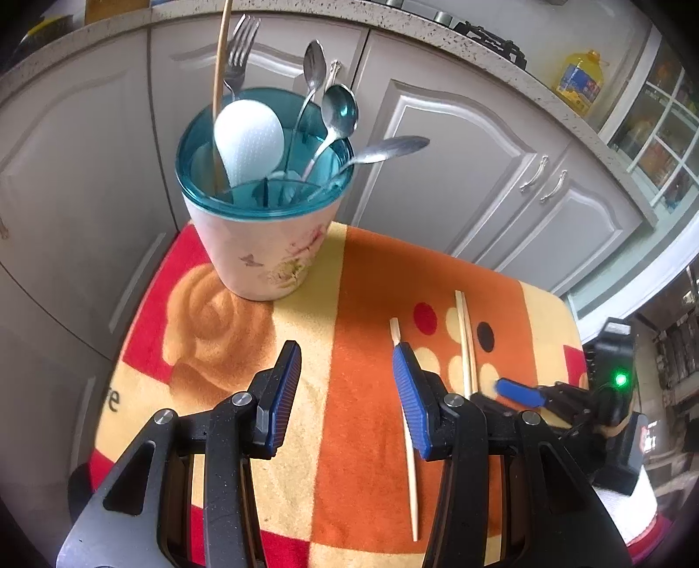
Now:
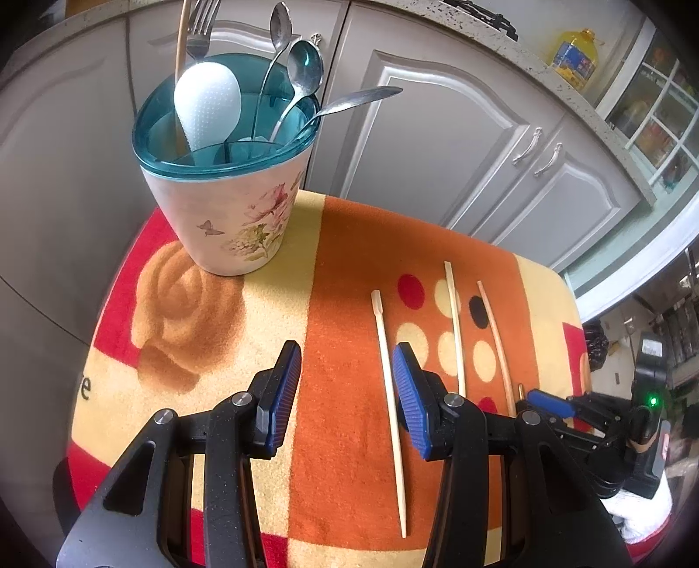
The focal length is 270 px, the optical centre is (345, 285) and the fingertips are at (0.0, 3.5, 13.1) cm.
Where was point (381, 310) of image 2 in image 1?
[398, 336]
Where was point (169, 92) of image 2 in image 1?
[207, 123]
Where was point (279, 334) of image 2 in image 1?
[307, 357]
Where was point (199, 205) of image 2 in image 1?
[245, 241]
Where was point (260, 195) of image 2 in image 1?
[301, 235]
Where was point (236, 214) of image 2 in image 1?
[277, 250]
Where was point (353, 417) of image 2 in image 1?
[374, 432]
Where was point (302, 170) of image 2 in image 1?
[336, 211]
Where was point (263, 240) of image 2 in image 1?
[296, 271]
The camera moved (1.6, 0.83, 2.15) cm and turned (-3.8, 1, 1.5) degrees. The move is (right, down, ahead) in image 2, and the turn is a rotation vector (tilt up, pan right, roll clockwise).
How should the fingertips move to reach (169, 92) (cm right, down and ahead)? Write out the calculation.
Match in image 1: (207, 123)
Lens distortion: too large to triangulate
Depth ~ 11.8 cm
Right of the camera ~ -12.1 cm
Down from the camera ~ -13.2 cm
Offset = (right, down, depth) - fingertips = (-12.1, -13.2, 11.8) - (0.0, 3.5, 13.1) = (-12.1, -16.7, -1.3) cm
Between the fingers? no
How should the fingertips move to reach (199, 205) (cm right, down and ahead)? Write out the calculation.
Match in image 1: (245, 241)
Lens distortion: too large to triangulate
Depth ~ 12.3 cm
Right of the camera ~ -7.7 cm
Down from the camera ~ -4.2 cm
Offset = (right, down, depth) - fingertips = (-7.7, -4.2, 12.3) - (0.0, 3.5, 13.1) = (-7.7, -7.7, -0.8) cm
Between the fingers? no
